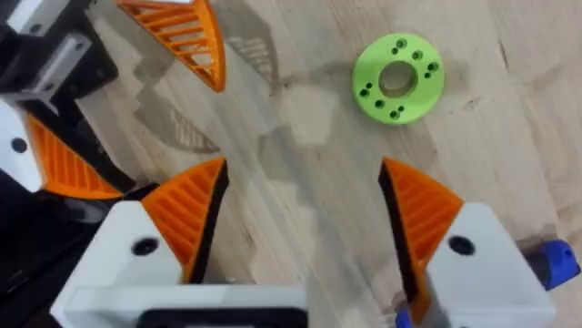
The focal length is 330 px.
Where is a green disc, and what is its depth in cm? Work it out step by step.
Pixel: (401, 49)
Edge pixels: (353, 78), (444, 78)
Size in pixels = 444 - 353 = 91 px
True size ≈ 8.8 cm
Depth = focal length * true size / size in pixels = 330 * 8.8 / 91 = 31.9 cm
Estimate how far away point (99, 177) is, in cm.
22.5
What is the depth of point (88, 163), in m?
0.223
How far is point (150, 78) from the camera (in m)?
0.381
